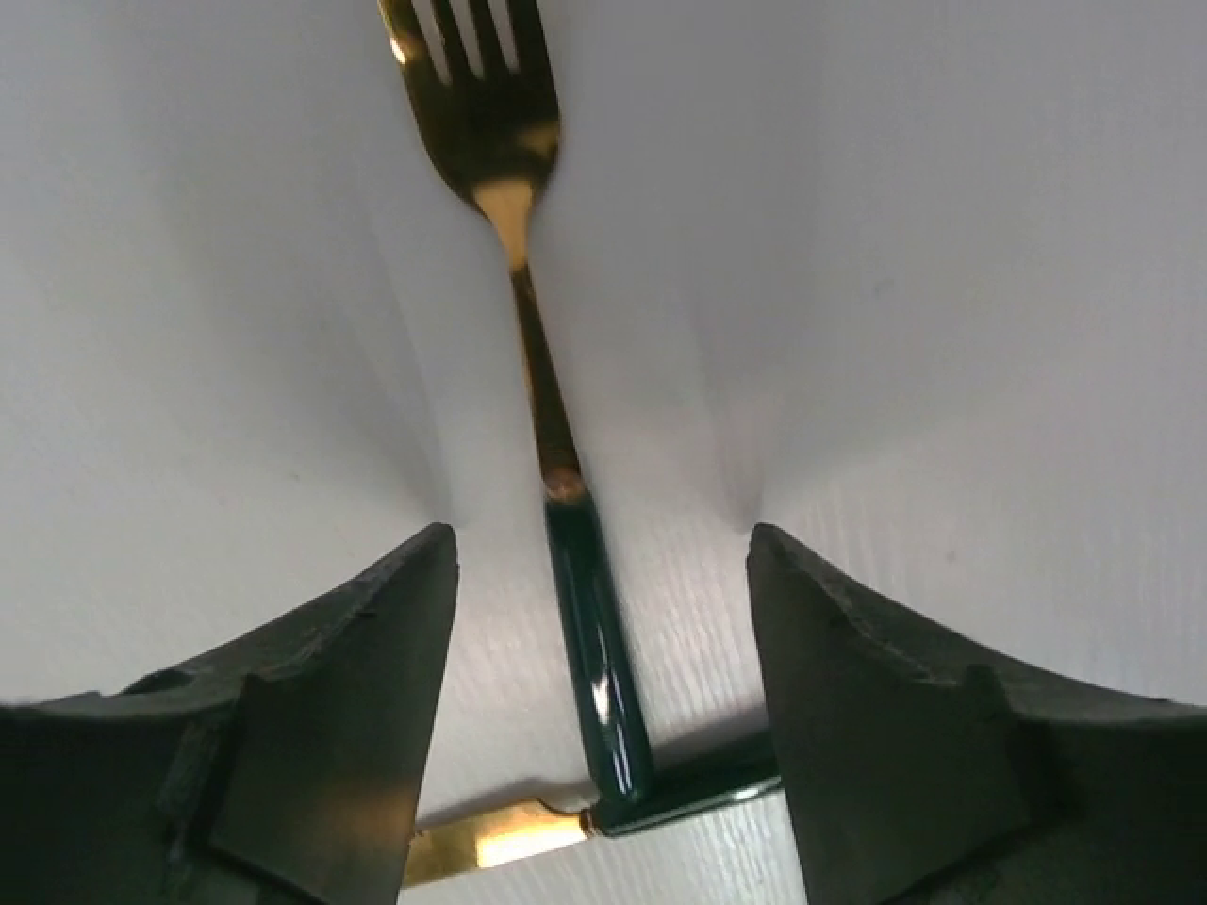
* **width of the dark green handle at (610, 721) in scene:** 1.3 cm
* **the gold fork at (493, 123) observed depth:** 12.2 cm
* **the dark green handle at (610, 721) range from camera:** 17.1 cm
